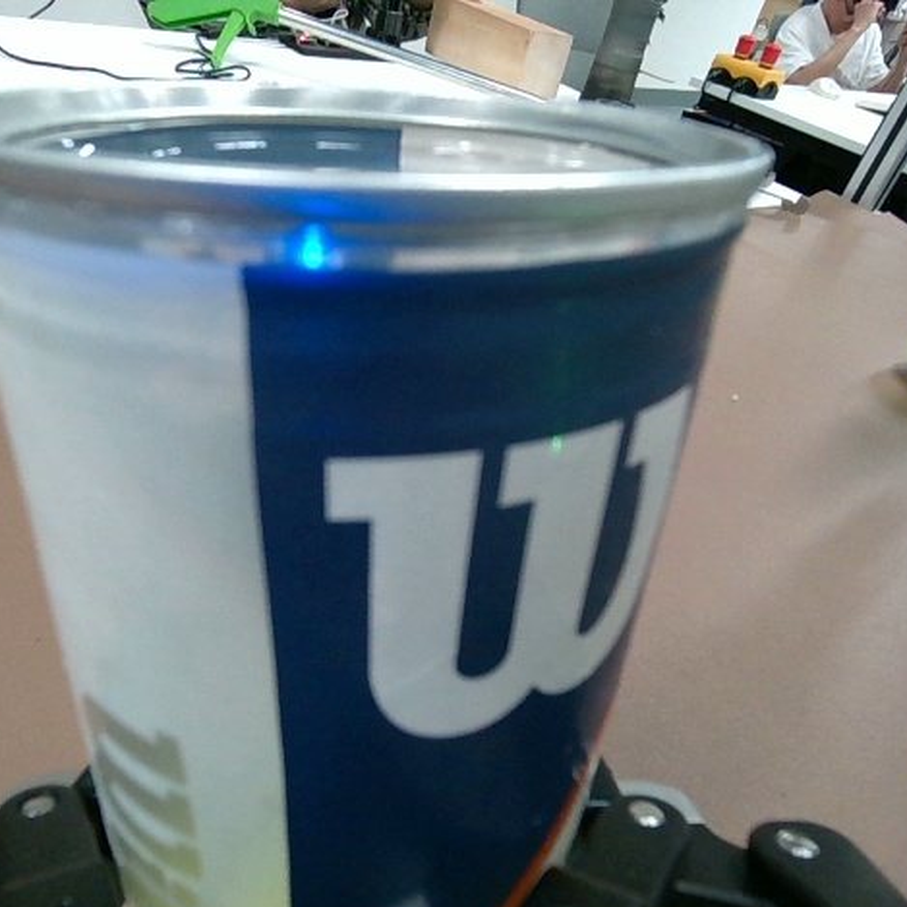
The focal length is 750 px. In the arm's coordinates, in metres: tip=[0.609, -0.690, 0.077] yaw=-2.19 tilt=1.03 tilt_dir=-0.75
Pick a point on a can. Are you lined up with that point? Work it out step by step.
Can: at (364, 521)
Going straight down, the gripper lands at: (315, 905)
Error right in the picture ≈ -0.016 m, after correcting for the viewing angle (in raw pixels, the point is right of the landing spot)
Error up in the picture ≈ -0.043 m, after correcting for the viewing angle (in raw pixels, the point is above the landing spot)
Picture right, in the arm's axes = (cos(yaw), sin(yaw)) = (cos(-2.19), sin(-2.19)) = (-0.580, -0.814)
Picture up, in the arm's axes = (-sin(yaw), cos(yaw)) = (0.814, -0.580)
Move = error right × picture right + error up × picture up = -0.016 × (-0.580, -0.814) + (-0.043) × (0.814, -0.580) = (-0.026, 0.038) m
Goal = tip + move = (0.609, -0.690) + (-0.026, 0.038) = (0.583, -0.652) m
Length of the move = √((-0.026)² + 0.038²) = 0.046 m
Lined up (within 0.02 m)? 0.046 ≥ 0.02, so no
